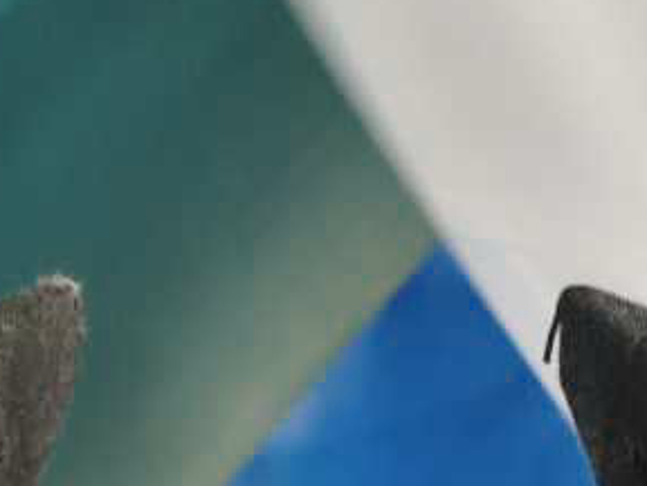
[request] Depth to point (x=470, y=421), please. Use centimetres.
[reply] 34.2cm
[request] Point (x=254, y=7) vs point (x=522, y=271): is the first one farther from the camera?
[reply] no
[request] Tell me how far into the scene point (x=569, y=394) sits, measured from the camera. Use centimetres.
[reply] 16.5cm
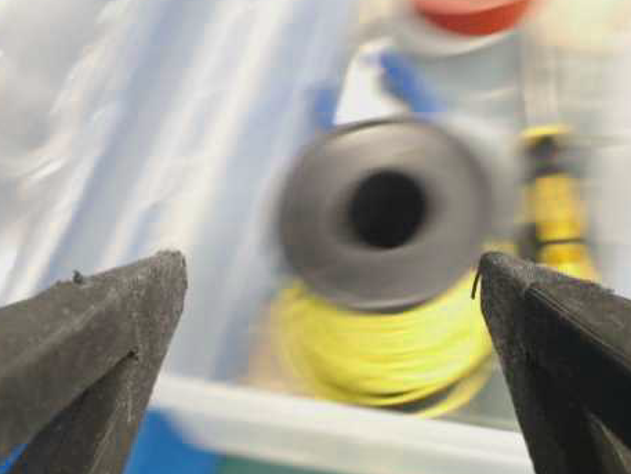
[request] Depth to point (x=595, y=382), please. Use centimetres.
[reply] 11.0cm
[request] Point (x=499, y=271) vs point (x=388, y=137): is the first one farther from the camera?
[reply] no
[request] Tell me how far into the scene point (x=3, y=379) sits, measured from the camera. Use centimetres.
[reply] 9.7cm
